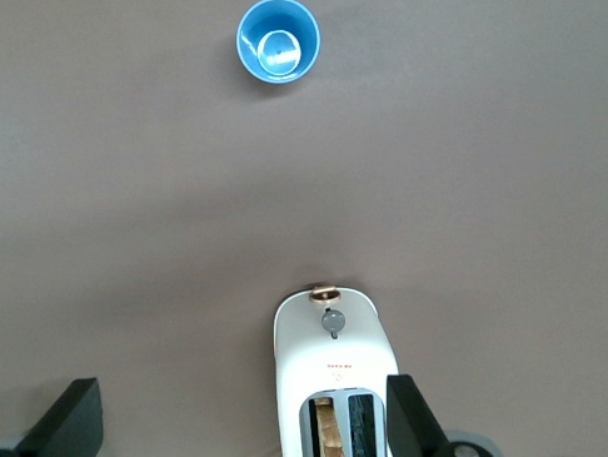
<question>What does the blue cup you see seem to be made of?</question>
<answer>Shiny plastic</answer>
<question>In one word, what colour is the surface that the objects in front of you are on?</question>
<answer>Grey</answer>
<question>Is the white toaster located at x=328, y=388 to your left, gripper-wise? (yes/no)</question>
<answer>no</answer>
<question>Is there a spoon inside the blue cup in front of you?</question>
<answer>No, the blue cup is empty.</answer>
